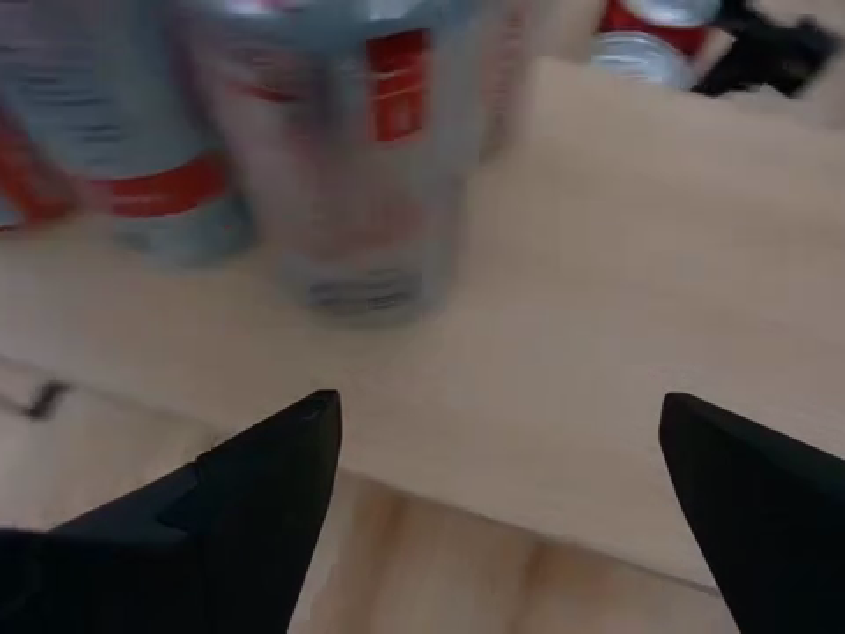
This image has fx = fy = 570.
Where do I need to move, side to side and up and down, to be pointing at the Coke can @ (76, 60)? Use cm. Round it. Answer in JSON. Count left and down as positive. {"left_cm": 9, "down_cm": -7}
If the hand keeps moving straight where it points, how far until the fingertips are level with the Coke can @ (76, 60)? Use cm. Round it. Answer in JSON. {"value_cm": 3}
